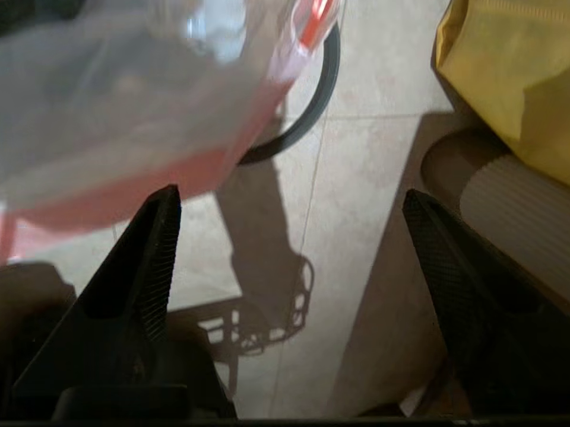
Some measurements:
(1) Estimate the camera's range to the surface at (306, 382). Give it in mm. Leave out the unit.
Solution: 944
(2) what depth is the surface at (420, 116) at
Give it in mm. Leave out the unit.
Solution: 621
(3) what is distance of the surface at (400, 363) to the camera
Give it in mm. Leave out the unit.
Solution: 1084
